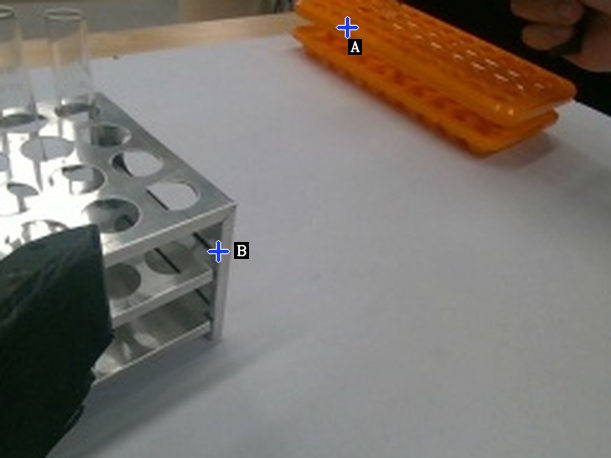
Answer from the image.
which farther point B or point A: point A
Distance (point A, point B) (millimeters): 329
